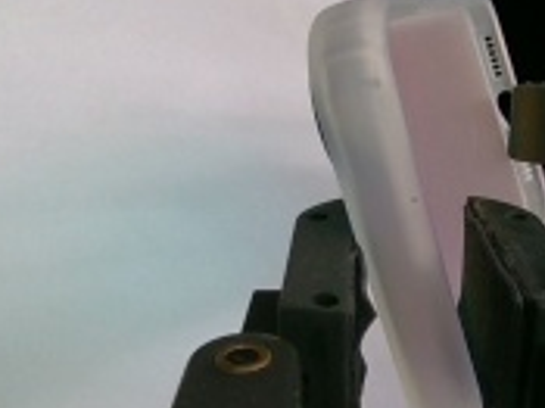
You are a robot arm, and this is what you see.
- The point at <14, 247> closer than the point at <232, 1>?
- yep
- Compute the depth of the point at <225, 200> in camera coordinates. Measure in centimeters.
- 27.3 cm
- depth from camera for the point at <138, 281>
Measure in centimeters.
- 22.5 cm
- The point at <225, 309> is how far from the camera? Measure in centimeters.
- 24.1 cm
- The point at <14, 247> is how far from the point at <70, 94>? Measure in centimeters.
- 7.0 cm
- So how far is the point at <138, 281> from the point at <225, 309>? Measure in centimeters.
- 3.3 cm
